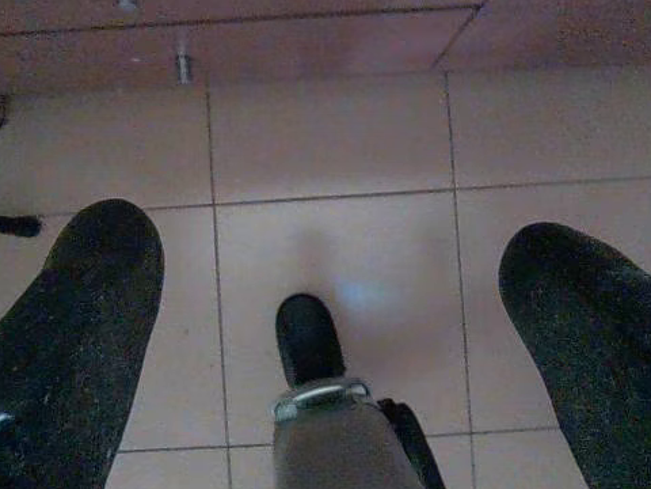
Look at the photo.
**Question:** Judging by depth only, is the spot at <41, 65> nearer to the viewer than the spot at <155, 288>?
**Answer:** no

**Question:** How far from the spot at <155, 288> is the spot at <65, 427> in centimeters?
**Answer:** My estimate is 3.7 centimeters.

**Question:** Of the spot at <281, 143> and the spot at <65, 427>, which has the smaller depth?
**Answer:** Looks like the spot at <65, 427>.

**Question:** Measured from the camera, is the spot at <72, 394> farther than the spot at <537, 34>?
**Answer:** no

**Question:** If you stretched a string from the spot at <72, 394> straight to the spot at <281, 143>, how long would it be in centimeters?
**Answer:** It's about 60.3 centimeters.

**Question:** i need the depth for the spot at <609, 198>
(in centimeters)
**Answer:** It's about 65.9 centimeters away.

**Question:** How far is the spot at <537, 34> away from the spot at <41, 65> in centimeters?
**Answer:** Somewhere around 49.3 centimeters.

